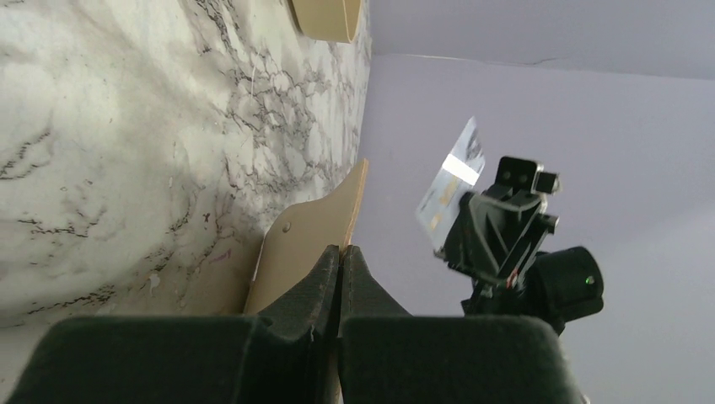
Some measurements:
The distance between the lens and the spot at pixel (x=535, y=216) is 34.4 centimeters.
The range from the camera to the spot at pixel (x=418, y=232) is 80.1 centimeters.
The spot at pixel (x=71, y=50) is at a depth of 10.5 centimeters.
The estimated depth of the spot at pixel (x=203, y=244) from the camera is 19.4 centimeters.
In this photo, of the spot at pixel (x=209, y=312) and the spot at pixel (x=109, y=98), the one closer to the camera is the spot at pixel (x=109, y=98).
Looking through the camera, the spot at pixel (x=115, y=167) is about 12.7 centimeters away.
